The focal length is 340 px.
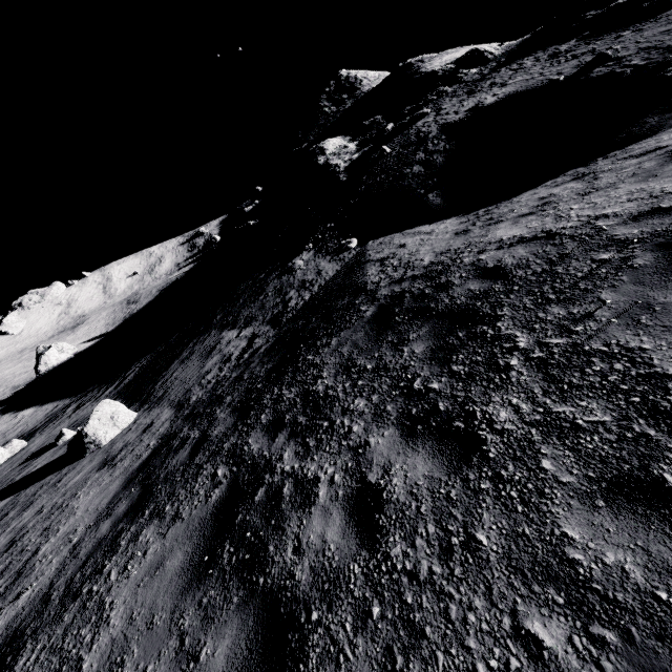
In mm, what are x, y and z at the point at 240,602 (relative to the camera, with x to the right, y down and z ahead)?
(-840, 2353, 2971)

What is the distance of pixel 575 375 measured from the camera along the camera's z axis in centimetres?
303

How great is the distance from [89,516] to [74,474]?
143 inches

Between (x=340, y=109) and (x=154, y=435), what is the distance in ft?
144

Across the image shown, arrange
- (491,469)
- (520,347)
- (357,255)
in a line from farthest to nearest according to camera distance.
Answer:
(357,255) → (520,347) → (491,469)

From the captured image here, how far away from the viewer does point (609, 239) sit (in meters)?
4.41

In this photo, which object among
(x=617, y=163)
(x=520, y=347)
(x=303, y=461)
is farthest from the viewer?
(x=617, y=163)

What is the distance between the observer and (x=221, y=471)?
15.8 ft

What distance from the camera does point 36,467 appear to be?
11.9 metres

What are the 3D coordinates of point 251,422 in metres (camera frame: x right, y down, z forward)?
(-1.40, 1.44, 5.57)

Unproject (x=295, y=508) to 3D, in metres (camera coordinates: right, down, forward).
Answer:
(-0.42, 1.81, 3.51)

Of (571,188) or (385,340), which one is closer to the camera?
(385,340)

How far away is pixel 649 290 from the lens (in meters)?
3.37

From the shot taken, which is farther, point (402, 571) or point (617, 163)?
point (617, 163)

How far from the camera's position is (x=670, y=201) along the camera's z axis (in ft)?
14.5

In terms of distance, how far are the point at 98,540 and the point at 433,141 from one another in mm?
20805

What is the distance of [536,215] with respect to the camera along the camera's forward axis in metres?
6.88

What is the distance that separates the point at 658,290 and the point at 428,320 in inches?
103

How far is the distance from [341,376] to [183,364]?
1022 centimetres

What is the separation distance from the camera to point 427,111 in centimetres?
2322

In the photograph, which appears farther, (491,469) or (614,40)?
(614,40)

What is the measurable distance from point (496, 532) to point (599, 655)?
0.73 m

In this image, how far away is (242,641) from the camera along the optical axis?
2.68 meters
